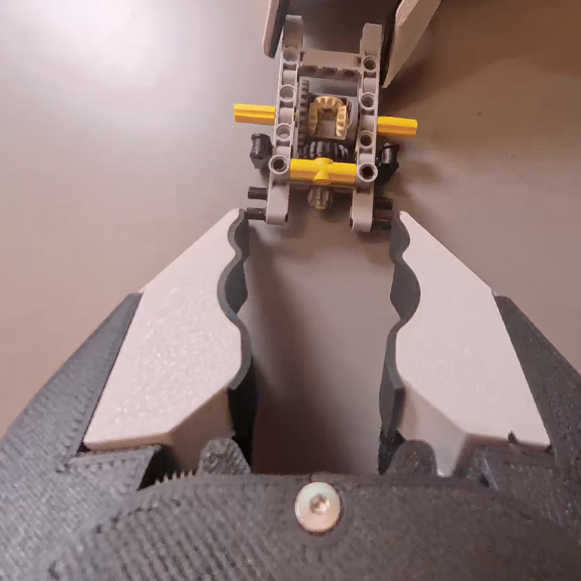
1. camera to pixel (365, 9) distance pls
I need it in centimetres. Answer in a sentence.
Pixel (365, 9) appears at a camera distance of 16 cm.
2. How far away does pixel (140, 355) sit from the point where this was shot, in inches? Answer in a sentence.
The distance between the lens and pixel (140, 355) is 3 in.
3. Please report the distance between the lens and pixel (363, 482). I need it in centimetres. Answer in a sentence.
From where the picture was taken, pixel (363, 482) is about 6 cm away.
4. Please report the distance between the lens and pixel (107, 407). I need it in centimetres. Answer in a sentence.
Measured from the camera, pixel (107, 407) is 7 cm away.
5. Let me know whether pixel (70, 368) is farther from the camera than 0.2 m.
No.
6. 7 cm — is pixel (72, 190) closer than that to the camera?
No.
